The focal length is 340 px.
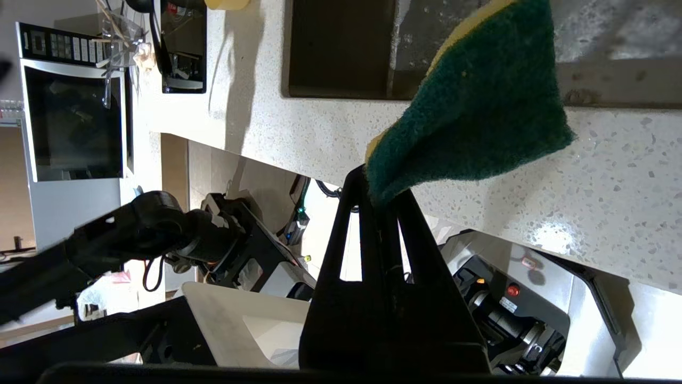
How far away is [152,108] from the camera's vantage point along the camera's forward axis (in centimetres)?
101.7

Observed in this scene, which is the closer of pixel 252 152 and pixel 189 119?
pixel 252 152

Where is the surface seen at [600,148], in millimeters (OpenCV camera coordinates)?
(160, -27, 213)

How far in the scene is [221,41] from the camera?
24.98 inches

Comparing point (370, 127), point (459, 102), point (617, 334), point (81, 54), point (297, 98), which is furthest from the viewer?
point (81, 54)

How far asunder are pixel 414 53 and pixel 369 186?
507 mm

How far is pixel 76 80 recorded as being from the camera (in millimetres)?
1090

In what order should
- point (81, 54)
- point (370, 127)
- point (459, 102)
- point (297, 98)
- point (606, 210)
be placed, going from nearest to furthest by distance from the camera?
point (459, 102) → point (606, 210) → point (370, 127) → point (297, 98) → point (81, 54)

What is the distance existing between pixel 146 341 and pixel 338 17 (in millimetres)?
475

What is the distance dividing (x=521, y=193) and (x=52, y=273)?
54.7cm

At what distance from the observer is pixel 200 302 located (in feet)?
0.96

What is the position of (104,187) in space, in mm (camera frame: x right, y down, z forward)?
(-1005, -16, 1430)

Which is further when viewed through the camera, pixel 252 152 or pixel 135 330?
pixel 252 152

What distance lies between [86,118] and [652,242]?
1.44 metres

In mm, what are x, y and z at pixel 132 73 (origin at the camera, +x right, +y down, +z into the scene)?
(-702, -390, 1134)

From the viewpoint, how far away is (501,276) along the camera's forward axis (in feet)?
2.88

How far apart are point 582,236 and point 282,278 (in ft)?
1.36

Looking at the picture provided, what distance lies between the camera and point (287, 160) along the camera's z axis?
48.7cm

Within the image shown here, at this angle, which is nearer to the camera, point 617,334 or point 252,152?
point 252,152

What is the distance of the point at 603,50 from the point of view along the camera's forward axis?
1.212 feet

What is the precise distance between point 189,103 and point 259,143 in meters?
0.35

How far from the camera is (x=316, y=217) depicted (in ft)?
6.10

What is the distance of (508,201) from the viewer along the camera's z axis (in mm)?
260
